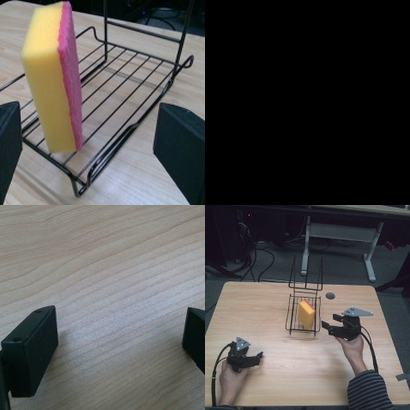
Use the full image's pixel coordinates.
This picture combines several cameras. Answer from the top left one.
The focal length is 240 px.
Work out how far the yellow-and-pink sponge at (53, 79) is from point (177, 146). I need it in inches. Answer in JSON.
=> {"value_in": 3.6}
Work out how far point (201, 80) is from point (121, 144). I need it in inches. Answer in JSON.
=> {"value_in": 5.9}
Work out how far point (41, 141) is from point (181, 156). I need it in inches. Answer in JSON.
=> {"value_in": 8.1}
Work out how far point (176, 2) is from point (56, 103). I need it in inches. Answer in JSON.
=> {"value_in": 75.5}
